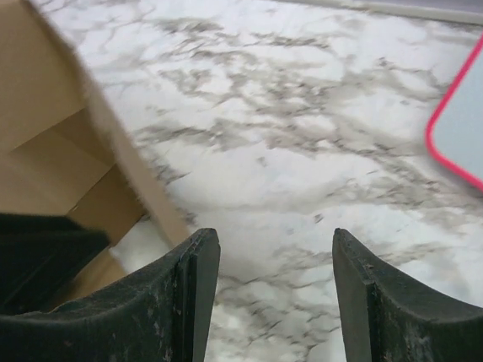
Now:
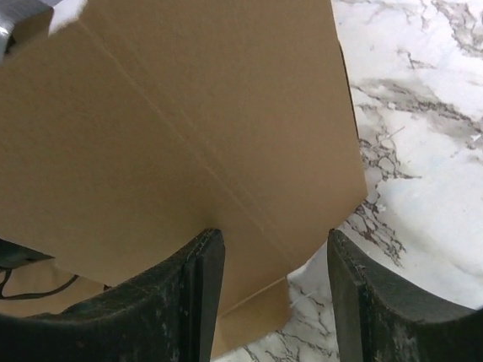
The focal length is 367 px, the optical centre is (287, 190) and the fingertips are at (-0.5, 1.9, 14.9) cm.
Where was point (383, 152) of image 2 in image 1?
[161, 169]
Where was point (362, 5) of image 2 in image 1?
[112, 87]
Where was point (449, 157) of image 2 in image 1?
[201, 155]
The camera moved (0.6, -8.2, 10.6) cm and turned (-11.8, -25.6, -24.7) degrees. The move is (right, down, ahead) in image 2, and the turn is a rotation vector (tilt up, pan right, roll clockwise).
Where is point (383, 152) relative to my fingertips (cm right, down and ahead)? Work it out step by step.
Match in image 1: (161, 169)
Lens distortion: small
Without the rotation = (161, 169) rotated by (11.8, 25.6, 24.7) degrees = (361, 78)
Parallax in y = 78 − 152 = -74 px
Pixels from centre = 78 − 190 = -112 px
Depth = (focal length × move down − pixels from centre × move ahead) ÷ parallax = (367 × (-8.2) − (-112) × 10.6) ÷ (-74) = (-3009.4 − (-1187.2)) ÷ (-74) = -1822.2 ÷ (-74) = 24.6 cm
Right of the camera = (x − centre x) × depth ÷ focal length = (383 − 287) × 24.6 ÷ 367 = 6.4 cm
Down from the camera = (y − centre y) × depth ÷ focal length = (152 − 190) × 24.6 ÷ 367 = -2.5 cm
From the fingertips = (right, down, depth) − fingertips = (6.4, -2.5, 24.6) − (-0.5, 1.9, 14.9) = (6.9, -4.4, 9.7) cm
Would closing now pinch that exact spot? no
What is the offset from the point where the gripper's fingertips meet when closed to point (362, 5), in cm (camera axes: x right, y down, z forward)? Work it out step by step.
Match in image 1: (112, 87)
Lens distortion: small
Without the rotation = (112, 87) rotated by (11.8, 25.6, 24.7) degrees = (351, -20)
Parallax in y = -20 − 5 = -25 px
Pixels from centre = -20 − 190 = -210 px
Depth = (focal length × move down − pixels from centre × move ahead) ÷ parallax = (367 × (-8.2) − (-210) × 10.6) ÷ (-25) = (-3009.4 − (-2226)) ÷ (-25) = -783.4 ÷ (-25) = 31.3 cm
Right of the camera ≈ 6.5 cm
Down from the camera ≈ -16.0 cm
From the fingertips = (right, down, depth) − fingertips = (6.5, -16.0, 31.3) − (-0.5, 1.9, 14.9) = (7.0, -17.9, 16.4) cm
Would closing now pinch that exact spot? no
